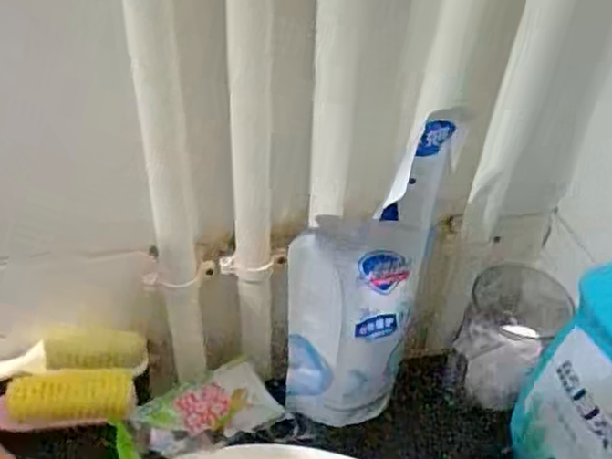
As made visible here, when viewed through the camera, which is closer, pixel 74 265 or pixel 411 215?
pixel 411 215

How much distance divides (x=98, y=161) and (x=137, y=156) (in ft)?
0.09

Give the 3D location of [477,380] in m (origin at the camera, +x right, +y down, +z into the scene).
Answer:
(0.133, 0.116, 0.521)

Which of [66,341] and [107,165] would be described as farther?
[66,341]

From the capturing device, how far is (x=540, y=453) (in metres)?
0.48

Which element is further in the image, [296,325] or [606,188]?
[606,188]

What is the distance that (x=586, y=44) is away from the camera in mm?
475

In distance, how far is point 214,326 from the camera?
53.6 cm

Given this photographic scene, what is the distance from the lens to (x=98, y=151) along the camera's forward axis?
45.4 centimetres

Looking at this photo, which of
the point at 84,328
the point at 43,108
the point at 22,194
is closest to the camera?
the point at 43,108

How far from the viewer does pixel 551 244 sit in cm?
58.1

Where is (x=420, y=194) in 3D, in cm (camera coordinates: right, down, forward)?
(7.4, -2.2, 43.7)

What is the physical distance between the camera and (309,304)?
0.45m

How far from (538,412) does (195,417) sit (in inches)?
9.78

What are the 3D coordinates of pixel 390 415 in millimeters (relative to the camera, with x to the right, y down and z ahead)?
(67, 147, 533)

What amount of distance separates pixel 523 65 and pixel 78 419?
41.9cm

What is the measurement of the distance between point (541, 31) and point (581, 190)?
0.516 feet

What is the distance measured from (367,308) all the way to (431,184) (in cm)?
9.6

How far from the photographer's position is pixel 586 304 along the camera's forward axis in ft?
1.36

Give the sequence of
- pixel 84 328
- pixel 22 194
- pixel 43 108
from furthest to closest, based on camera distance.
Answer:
pixel 84 328 → pixel 22 194 → pixel 43 108

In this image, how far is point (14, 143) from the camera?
1.498 ft

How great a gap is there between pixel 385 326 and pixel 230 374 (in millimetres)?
132

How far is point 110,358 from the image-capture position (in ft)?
1.76
